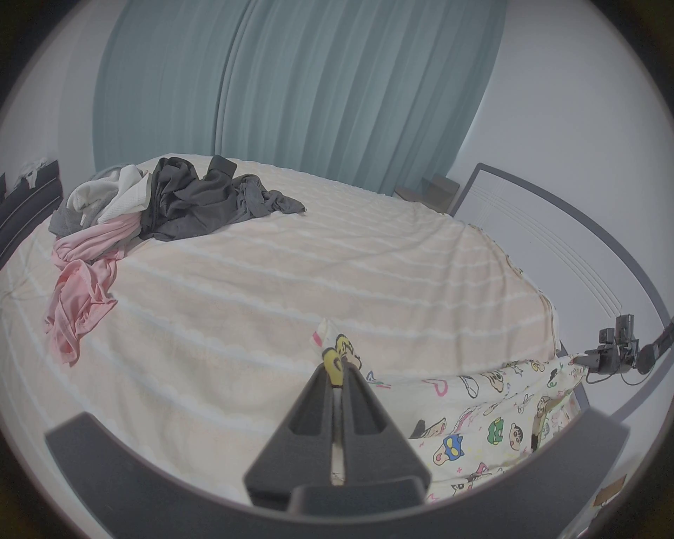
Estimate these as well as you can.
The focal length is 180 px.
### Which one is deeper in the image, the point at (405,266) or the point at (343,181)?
the point at (343,181)

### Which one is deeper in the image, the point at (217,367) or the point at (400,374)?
the point at (400,374)

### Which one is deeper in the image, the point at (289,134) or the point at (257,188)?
the point at (289,134)

